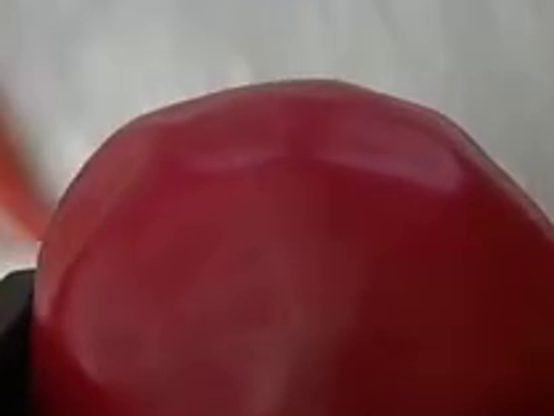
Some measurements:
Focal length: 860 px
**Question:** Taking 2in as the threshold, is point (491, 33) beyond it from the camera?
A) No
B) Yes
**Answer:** B

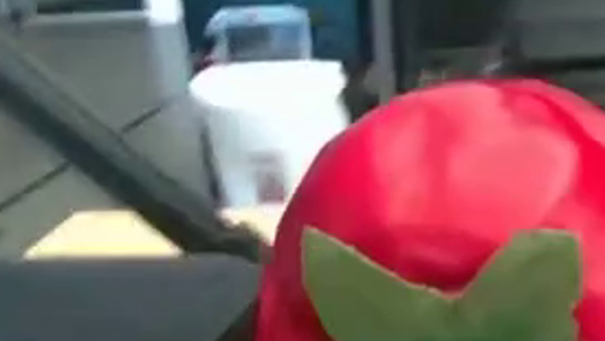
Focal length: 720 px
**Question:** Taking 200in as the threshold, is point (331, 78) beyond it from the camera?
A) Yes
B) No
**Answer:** B

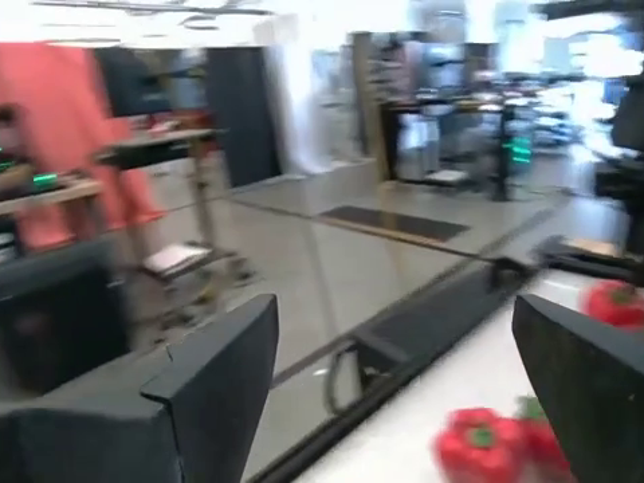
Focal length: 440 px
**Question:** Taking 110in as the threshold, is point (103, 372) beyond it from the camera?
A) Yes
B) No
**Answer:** B

